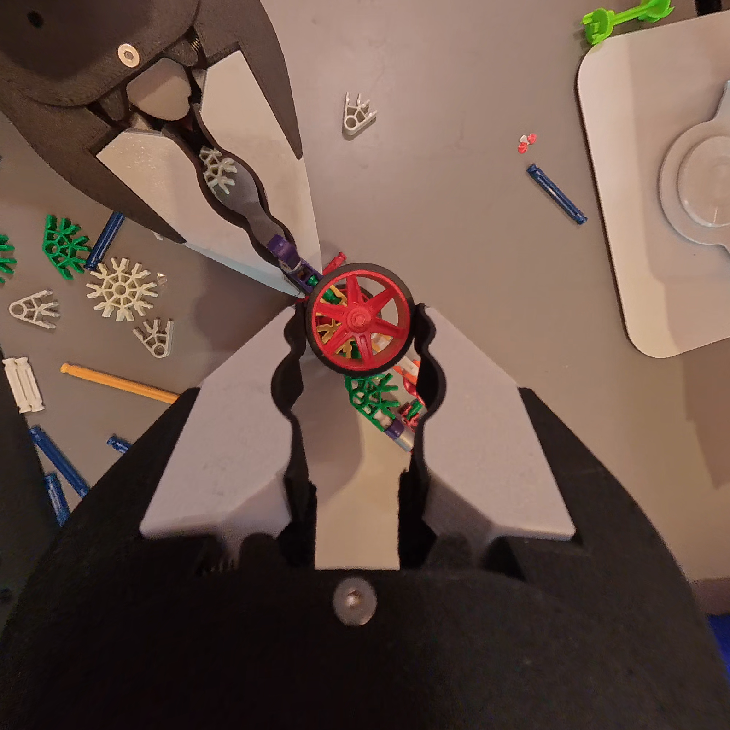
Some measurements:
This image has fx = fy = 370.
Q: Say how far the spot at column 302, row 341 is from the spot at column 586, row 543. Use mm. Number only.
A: 91
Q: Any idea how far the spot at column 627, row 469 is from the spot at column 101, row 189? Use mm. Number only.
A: 367
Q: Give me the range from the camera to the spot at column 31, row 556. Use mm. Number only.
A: 222
